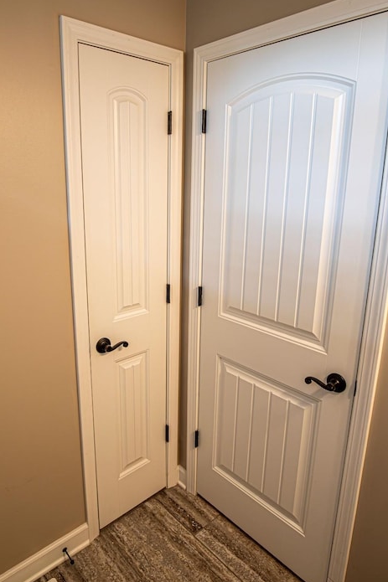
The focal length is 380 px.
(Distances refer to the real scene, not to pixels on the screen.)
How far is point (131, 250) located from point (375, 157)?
3.28 feet

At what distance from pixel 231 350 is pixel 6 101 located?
1333 millimetres

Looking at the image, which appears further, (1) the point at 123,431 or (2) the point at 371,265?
(1) the point at 123,431

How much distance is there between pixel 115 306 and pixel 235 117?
3.11 feet

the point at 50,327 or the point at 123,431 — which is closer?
the point at 50,327

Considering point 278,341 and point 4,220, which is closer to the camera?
point 4,220

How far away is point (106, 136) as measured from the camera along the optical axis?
148cm

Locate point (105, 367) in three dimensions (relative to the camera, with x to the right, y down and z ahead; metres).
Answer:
(-0.40, 0.34, 1.71)

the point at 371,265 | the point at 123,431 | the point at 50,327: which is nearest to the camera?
the point at 371,265

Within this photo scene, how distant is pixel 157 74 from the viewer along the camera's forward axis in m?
1.60

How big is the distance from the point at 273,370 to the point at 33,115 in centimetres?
134

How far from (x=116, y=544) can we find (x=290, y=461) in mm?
930

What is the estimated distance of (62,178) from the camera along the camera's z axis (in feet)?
4.60

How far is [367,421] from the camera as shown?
1.36m

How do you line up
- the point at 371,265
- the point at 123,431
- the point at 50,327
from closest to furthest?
the point at 371,265, the point at 50,327, the point at 123,431

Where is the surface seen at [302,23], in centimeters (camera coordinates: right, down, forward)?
(36, -91, 128)

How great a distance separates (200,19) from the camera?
1.60 meters

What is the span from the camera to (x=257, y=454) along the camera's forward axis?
178 centimetres

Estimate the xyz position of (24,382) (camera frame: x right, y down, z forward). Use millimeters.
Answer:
(-665, 356, 1472)

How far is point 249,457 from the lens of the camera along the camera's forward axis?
182 cm

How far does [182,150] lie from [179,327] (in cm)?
89

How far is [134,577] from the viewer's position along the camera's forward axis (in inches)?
66.6

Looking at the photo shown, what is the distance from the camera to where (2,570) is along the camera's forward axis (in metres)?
1.57
